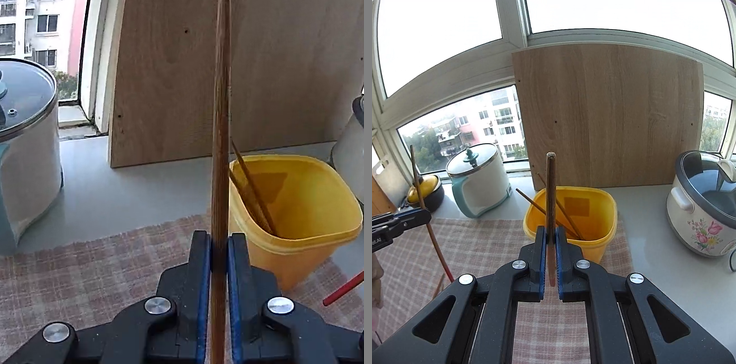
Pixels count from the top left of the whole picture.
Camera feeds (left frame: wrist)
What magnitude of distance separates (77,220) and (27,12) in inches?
12.25

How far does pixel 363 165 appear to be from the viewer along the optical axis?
0.48 m

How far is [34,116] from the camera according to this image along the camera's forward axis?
0.956 ft

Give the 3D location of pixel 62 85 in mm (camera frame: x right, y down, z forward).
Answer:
(-207, -159, 513)

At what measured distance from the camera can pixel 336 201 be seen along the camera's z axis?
0.34 metres

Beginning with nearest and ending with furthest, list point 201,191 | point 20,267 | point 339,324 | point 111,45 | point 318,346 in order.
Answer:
point 318,346
point 20,267
point 339,324
point 111,45
point 201,191

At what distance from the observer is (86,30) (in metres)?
0.44

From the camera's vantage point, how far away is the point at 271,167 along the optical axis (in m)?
0.35

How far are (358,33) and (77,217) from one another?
599 millimetres

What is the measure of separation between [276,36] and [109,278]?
1.384ft

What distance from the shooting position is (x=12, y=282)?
315 millimetres

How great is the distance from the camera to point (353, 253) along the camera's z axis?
0.45 m

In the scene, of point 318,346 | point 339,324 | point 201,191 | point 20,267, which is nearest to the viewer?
point 318,346

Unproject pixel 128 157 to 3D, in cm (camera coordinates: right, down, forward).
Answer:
(-8.0, -3.5, 48.5)

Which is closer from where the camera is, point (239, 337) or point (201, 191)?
point (239, 337)

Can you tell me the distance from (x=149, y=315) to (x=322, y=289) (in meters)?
0.39

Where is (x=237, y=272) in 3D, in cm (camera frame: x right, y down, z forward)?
(1.6, 2.7, 9.4)

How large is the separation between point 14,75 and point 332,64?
54.3cm

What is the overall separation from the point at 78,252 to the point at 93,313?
78 mm

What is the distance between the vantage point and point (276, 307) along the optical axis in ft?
0.26

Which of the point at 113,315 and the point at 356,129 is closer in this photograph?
the point at 113,315

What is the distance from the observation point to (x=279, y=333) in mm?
73

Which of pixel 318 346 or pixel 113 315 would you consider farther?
pixel 113 315
